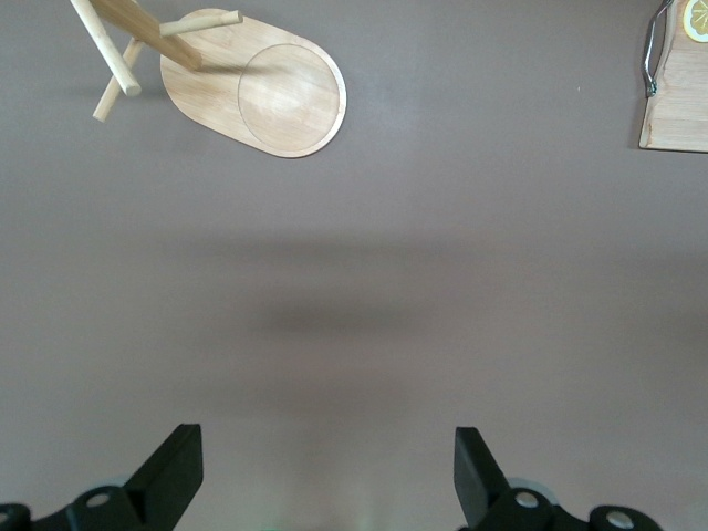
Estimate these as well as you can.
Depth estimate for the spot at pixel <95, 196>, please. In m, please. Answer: 0.532 meters.
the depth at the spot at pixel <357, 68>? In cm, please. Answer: 50.5 centimeters.
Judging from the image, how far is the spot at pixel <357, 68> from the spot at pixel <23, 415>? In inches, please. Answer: 26.1 inches.
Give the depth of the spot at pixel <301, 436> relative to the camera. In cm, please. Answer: 63.6 centimeters.
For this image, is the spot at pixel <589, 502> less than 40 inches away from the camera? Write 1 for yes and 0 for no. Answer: 1
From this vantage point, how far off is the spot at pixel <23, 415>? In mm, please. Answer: 609 millimeters.
